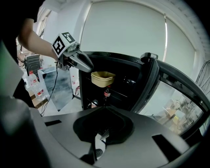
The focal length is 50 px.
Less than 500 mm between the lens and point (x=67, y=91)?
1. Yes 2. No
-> 2. No
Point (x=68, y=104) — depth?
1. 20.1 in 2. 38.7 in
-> 2. 38.7 in
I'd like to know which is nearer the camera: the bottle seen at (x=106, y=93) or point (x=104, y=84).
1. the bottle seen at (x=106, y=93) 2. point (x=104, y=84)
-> 2. point (x=104, y=84)
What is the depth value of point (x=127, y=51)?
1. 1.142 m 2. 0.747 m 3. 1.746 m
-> 2. 0.747 m
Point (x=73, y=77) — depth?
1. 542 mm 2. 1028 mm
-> 2. 1028 mm
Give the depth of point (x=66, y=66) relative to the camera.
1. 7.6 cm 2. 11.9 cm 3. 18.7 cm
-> 3. 18.7 cm
